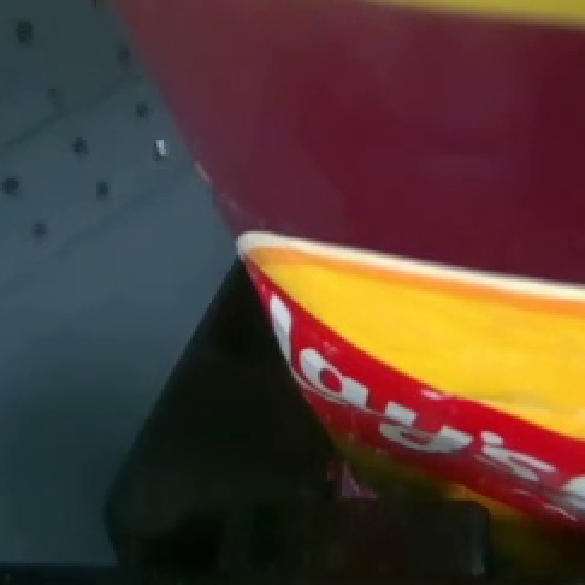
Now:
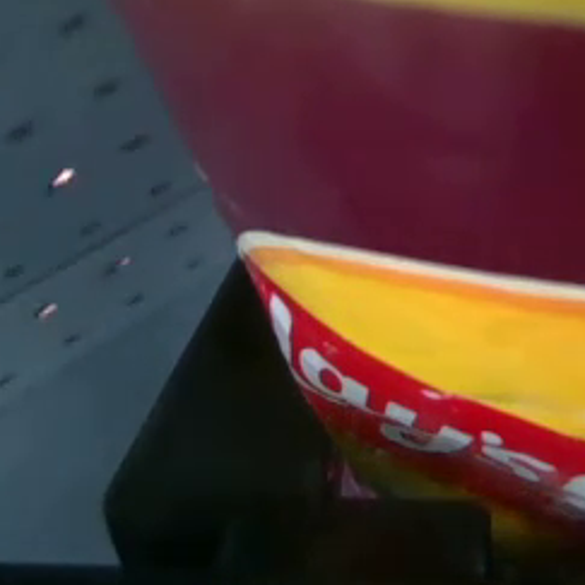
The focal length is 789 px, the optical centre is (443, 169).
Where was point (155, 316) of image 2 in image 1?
[78, 243]
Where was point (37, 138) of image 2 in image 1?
out of view
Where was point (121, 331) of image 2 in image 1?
[43, 257]
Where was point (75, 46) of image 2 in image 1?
out of view
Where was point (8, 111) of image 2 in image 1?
out of view
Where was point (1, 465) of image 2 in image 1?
out of view
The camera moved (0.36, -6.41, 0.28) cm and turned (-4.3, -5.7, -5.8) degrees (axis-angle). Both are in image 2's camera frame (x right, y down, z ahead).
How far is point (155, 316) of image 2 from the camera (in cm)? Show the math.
In image 1: (78, 243)
Lens distortion: small
With the camera's turn undone = (78, 243) rotated by (4.3, 5.7, 5.8) degrees = (168, 150)
Shift in y = 150 − 316 = -166 px
Pixels from centre = 150 − 169 = -19 px
Depth = (focal length × move down − pixels from centre × move ahead) / shift = (789 × (-6.41) − (-19) × 0.28) / (-166) = (-5057.49 − (-5.32)) / (-166) = -5052.17 / (-166) = 30.4 cm
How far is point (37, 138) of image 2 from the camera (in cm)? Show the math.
In image 1: out of view, so can't triangulate
Estimated depth ≈ 21.2 cm
